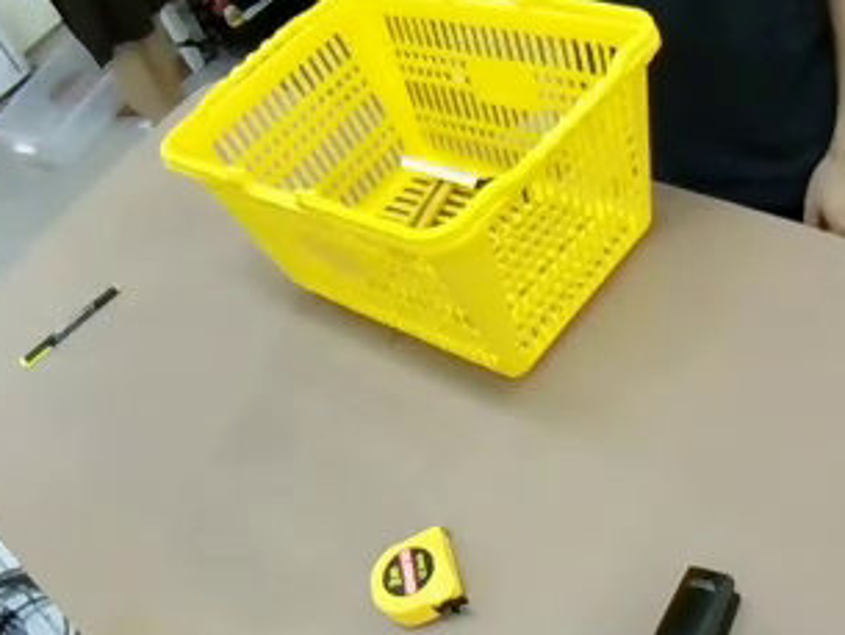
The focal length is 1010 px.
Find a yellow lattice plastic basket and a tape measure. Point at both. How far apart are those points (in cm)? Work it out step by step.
Yellow lattice plastic basket: pixel (430, 151), depth ≈ 94.7 cm
Tape measure: pixel (419, 589), depth ≈ 65.7 cm
Offset across the image ≈ 37.8 cm
Depth offset = 94.7 - 65.7 = 29.0 cm
Straight-line distance = sqrt(offset across the image^2 + depth offset^2) = sqrt(37.8^2 + 29.0^2) = 47.6 cm
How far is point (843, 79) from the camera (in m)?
0.88
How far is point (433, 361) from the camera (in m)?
0.81
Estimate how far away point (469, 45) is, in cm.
80.5
